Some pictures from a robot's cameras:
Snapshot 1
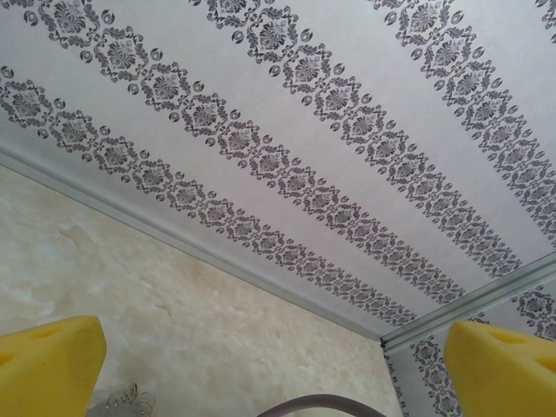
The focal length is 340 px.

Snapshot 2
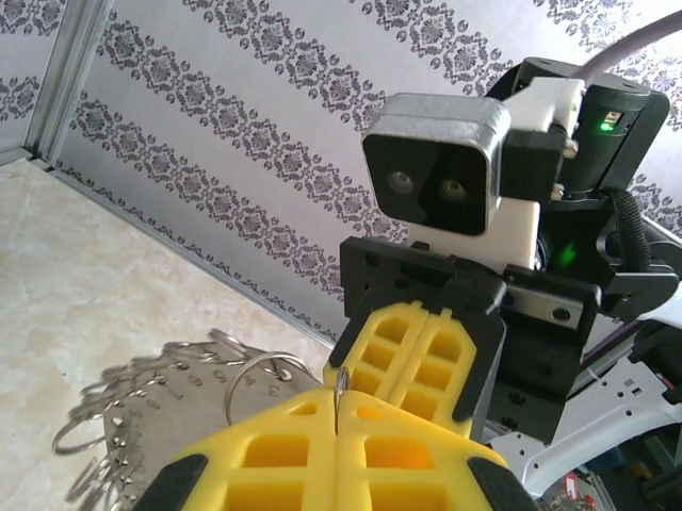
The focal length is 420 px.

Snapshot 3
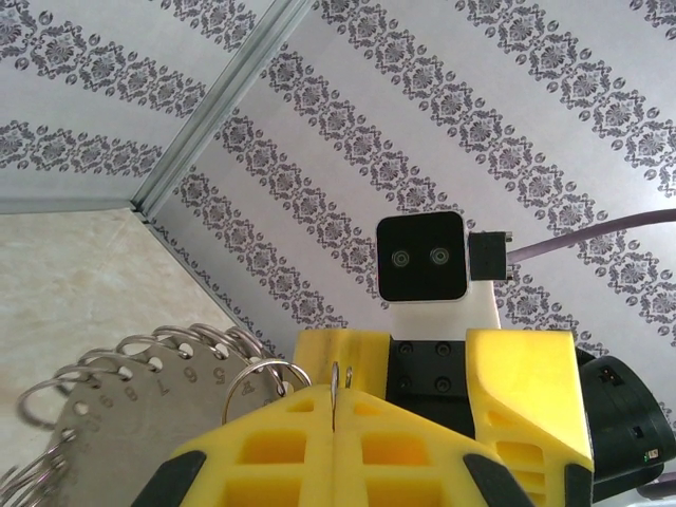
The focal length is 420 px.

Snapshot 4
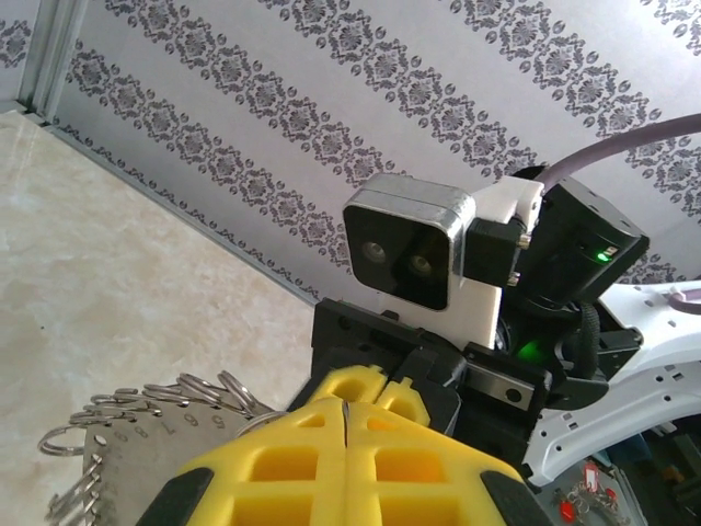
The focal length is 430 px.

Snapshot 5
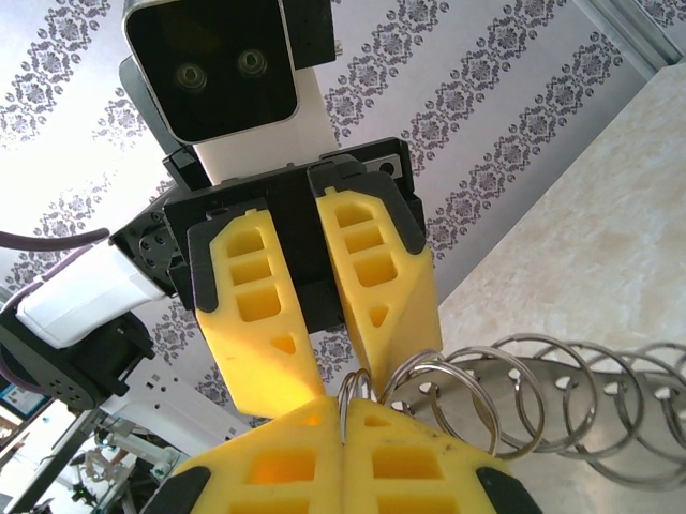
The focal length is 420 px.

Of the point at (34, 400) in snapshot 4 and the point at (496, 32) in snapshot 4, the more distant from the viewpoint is the point at (496, 32) in snapshot 4.
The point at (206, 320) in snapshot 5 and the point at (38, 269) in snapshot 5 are 851 mm apart.
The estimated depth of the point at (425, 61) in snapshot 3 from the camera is 624 mm.
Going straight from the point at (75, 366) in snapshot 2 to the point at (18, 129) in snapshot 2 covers 429 mm.
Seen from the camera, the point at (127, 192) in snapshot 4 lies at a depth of 618 mm.
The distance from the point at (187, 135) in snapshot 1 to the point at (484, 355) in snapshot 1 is 458 mm.
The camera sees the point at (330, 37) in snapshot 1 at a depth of 410 mm.
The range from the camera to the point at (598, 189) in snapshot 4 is 628 mm.
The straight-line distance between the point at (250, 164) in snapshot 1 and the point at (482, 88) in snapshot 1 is 345 mm.
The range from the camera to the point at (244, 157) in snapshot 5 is 159 mm.
